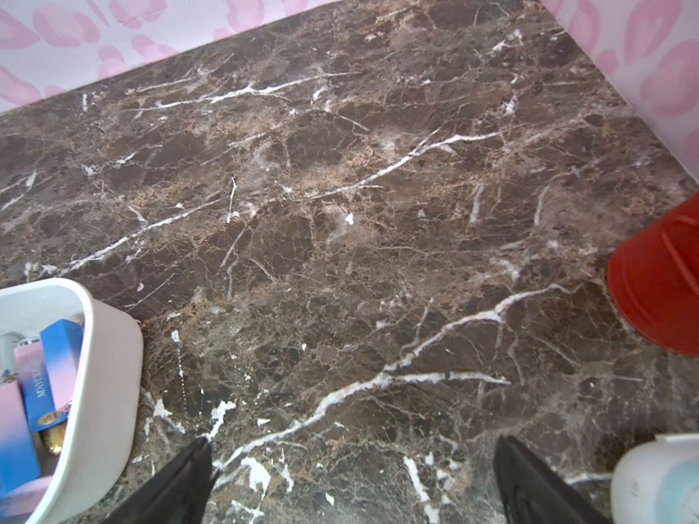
The TCP must translate sideways to align with the clock near 694,477, by 18.0 cm to the right.
Depth-wise, along the approach, the clock near 694,477 lies in front of the fingers by 3.0 cm.
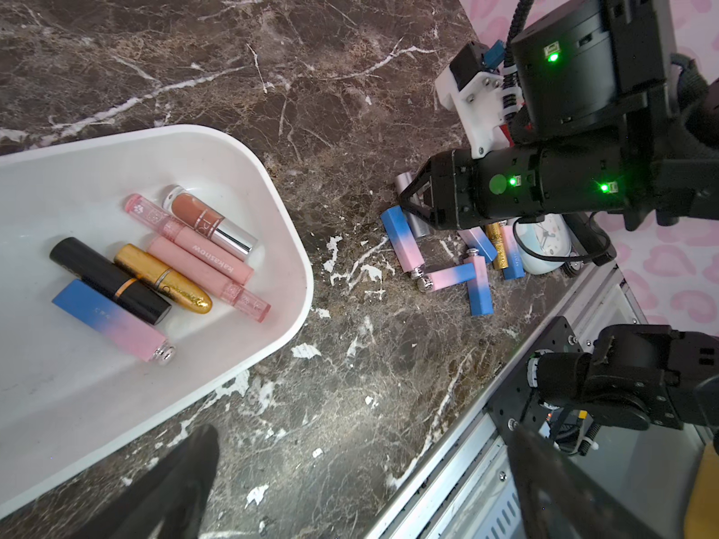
The TCP must translate sideways to align with the white storage box near 48,399, by 21.1 cm to the left.
Depth-wise, along the approach, the white storage box near 48,399 lies in front of the fingers by 8.0 cm.
